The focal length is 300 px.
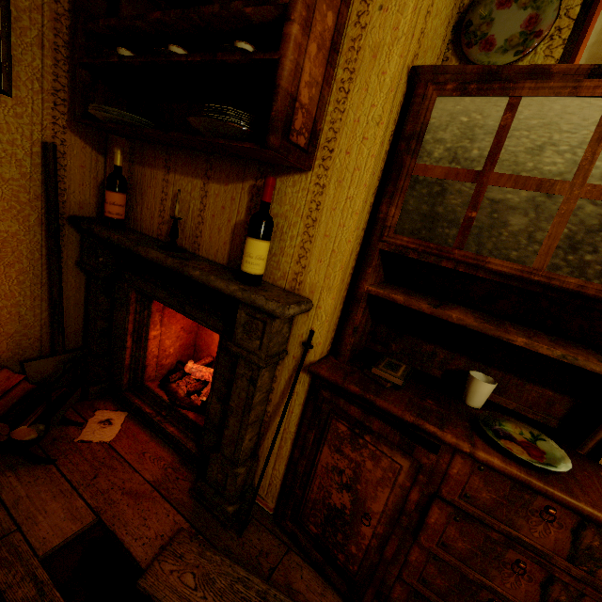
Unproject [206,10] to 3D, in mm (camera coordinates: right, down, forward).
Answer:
(-346, -1063, 1103)

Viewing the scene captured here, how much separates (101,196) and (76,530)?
1.93 meters

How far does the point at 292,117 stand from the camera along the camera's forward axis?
108cm

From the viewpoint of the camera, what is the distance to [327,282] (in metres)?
1.32

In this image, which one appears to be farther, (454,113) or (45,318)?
(45,318)

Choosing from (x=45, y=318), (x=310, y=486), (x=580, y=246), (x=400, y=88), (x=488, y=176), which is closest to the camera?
(x=580, y=246)

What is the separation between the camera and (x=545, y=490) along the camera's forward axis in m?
0.97

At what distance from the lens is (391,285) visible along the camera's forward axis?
153 centimetres

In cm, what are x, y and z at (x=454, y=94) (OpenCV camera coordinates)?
(56, -75, 109)

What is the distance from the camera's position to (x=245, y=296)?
1.27 metres

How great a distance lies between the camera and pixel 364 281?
1353 millimetres

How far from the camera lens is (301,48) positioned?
1002mm

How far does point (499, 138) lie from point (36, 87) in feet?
7.47

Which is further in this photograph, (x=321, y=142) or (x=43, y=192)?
(x=43, y=192)

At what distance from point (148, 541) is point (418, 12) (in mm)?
2427

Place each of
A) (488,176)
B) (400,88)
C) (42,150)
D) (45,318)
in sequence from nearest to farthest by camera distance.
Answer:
(488,176) → (400,88) → (42,150) → (45,318)

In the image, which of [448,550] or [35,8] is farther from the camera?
[35,8]

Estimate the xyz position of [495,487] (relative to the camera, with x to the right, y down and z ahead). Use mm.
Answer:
(694, 668, 1076)

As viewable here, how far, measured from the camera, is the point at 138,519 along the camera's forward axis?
4.84 feet

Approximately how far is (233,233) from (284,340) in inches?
24.0

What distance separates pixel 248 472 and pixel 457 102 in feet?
6.27

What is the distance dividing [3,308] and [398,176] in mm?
2357

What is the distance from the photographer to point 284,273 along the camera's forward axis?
143cm
